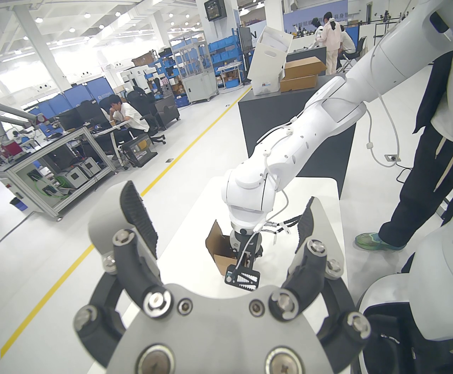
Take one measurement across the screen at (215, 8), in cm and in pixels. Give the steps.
Actual span ≈ 70.9 cm
Edges: (205, 11), (225, 7)
Span in pixels = √((225 - 205)² + (11 - 7)²) = 20 px
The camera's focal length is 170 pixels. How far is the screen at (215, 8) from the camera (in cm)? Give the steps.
Depth = focal length · actual span / span in pixels = 170 · 70.9 / 20 = 602.7 cm
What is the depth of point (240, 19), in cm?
632.5
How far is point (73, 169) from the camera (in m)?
2.487
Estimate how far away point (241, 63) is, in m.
6.252
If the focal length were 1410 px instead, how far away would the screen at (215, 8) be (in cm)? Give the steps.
Depth = focal length · actual span / span in pixels = 1410 · 70.9 / 20 = 4998.5 cm
